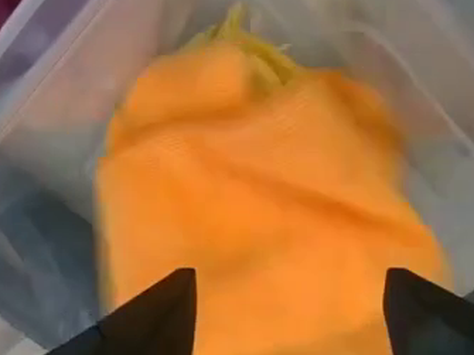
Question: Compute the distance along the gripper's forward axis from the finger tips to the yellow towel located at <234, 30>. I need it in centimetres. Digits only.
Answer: 16.3

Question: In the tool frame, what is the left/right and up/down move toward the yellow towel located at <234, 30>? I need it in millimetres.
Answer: left by 21 and up by 63

